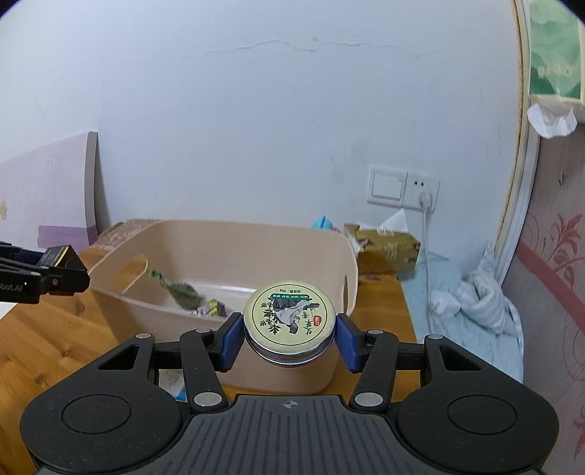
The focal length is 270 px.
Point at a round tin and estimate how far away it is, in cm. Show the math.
Location: (289, 319)
Edge pixels: (244, 324), (334, 324)
Size in the image = 334 − 244 = 90 px
True size ≈ 4.5 cm
Distance from the camera = focal length × true size / size in the image = 270 × 4.5 / 90 = 13.5 cm
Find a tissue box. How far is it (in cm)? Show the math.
Location: (380, 251)
Edge pixels: (376, 273), (382, 230)
Size in the image = √((382 − 376)² + (273 − 230)²) = 43 px
True size ≈ 8.2 cm
Distance from the camera = focal length × true size / size in the image = 270 × 8.2 / 43 = 51.5 cm
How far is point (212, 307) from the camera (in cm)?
36.1
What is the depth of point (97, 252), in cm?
54.5
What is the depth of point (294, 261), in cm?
40.2
